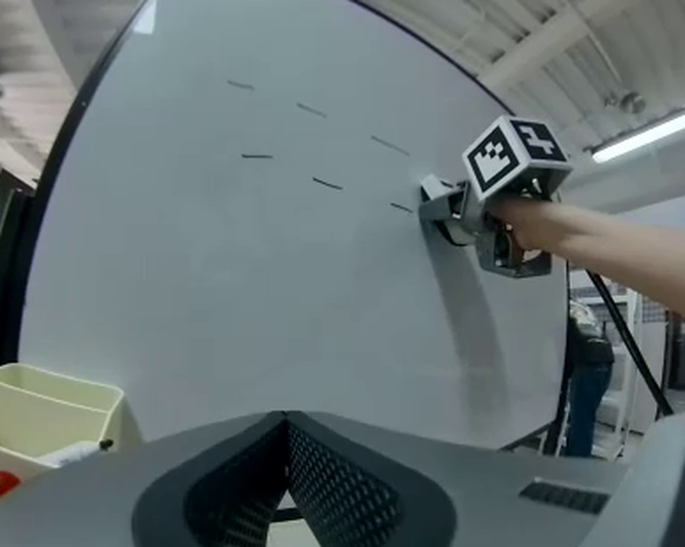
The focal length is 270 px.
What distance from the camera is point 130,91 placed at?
0.21 metres

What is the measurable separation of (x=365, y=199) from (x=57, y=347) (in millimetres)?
384

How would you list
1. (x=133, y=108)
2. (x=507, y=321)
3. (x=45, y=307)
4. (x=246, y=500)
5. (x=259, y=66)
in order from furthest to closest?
(x=507, y=321) → (x=259, y=66) → (x=133, y=108) → (x=45, y=307) → (x=246, y=500)

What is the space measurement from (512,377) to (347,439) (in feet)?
1.90

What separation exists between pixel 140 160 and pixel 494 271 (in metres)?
0.41

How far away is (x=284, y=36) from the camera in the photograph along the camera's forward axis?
0.33 metres

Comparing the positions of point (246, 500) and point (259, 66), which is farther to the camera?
point (259, 66)

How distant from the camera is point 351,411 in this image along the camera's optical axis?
30.1 cm

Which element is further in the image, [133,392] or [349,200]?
[349,200]

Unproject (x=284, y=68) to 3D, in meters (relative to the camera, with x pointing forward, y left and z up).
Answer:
(0.316, 0.071, 0.290)

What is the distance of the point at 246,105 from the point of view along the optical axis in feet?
0.92

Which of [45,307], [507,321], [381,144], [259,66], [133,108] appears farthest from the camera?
[507,321]

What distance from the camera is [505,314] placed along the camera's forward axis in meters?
0.51

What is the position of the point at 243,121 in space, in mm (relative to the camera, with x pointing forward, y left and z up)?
(276, 111, 182)

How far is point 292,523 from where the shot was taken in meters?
0.24

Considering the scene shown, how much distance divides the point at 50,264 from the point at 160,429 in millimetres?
190

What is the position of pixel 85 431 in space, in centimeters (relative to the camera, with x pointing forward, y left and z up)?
(12.7, 19.0, -12.3)

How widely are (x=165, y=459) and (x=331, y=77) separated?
46.6 centimetres

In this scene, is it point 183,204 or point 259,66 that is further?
point 259,66

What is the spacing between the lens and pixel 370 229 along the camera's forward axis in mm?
348

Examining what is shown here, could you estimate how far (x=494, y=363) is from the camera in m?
0.47

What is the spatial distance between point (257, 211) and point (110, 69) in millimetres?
257

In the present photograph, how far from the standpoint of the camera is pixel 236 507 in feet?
0.20
